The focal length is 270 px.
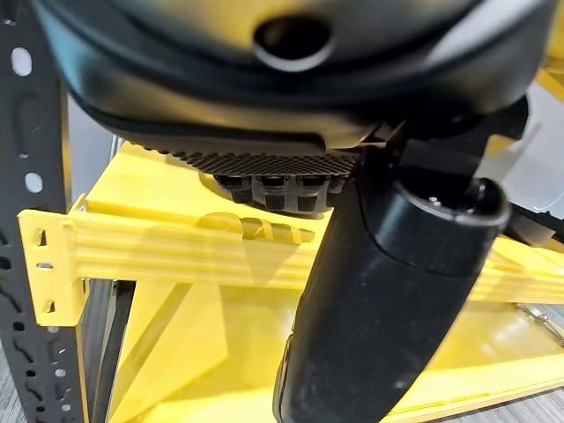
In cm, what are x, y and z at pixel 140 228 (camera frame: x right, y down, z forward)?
(-8.9, 0.3, 15.6)

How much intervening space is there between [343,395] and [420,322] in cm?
3.3

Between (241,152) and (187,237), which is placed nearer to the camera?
(241,152)

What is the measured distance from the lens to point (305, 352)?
0.077 metres

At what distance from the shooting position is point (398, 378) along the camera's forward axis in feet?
0.226

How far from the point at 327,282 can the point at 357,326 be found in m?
0.013

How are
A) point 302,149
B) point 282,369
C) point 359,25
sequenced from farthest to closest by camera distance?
point 282,369, point 302,149, point 359,25

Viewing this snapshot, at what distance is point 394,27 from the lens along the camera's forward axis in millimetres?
43

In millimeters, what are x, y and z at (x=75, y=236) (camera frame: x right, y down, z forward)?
(-129, 8, 158)

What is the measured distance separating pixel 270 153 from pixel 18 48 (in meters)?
0.144

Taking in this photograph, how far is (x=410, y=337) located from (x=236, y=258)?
128 millimetres

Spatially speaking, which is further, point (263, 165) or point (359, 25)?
point (263, 165)

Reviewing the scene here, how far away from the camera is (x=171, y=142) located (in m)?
0.062

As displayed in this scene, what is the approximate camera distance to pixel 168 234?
0.526 feet

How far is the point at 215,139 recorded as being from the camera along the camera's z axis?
0.203ft

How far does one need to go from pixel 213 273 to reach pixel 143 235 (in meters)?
0.048

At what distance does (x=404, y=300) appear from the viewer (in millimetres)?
61

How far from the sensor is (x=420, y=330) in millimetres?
63

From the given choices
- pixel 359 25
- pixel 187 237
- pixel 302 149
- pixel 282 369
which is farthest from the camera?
pixel 187 237

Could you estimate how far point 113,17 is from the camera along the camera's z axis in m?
0.040

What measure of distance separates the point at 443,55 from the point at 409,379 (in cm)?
7.2

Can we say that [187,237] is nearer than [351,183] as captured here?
No

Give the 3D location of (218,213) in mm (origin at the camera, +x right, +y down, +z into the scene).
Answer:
(-51, -6, 178)
